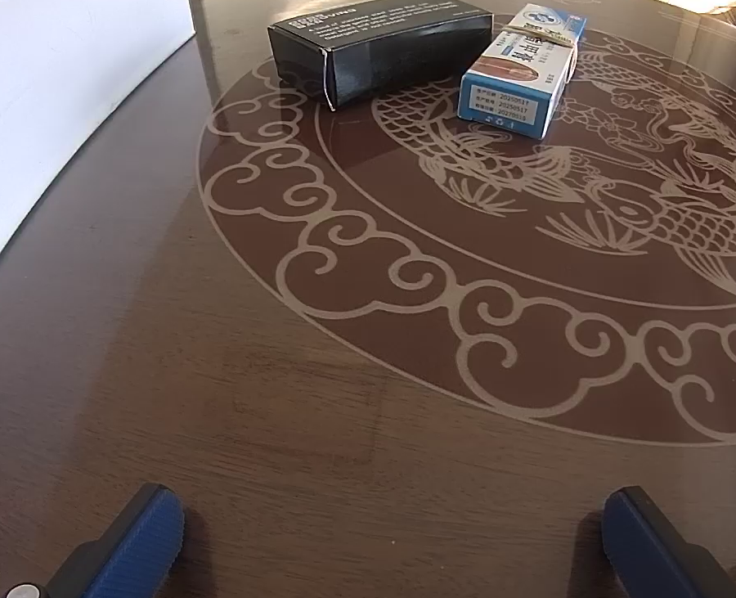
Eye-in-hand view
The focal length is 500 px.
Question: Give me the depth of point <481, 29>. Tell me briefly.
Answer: Point <481, 29> lies at roughly 27.1 centimeters from the camera.

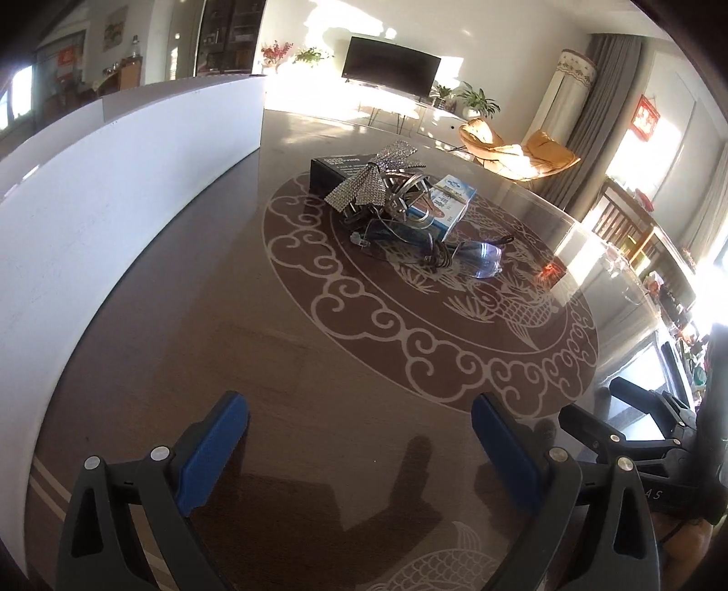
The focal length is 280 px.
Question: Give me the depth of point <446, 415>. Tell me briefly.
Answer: Point <446, 415> lies at roughly 15.8 centimeters from the camera.

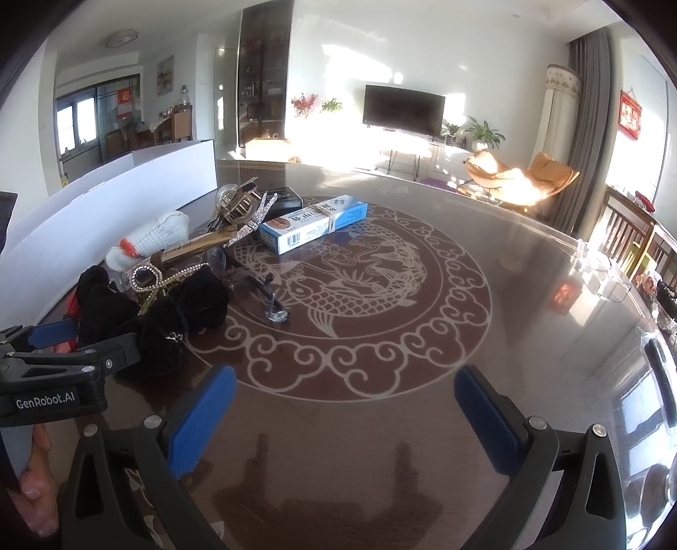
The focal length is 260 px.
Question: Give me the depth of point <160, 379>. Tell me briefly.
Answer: Point <160, 379> lies at roughly 14.5 centimeters from the camera.

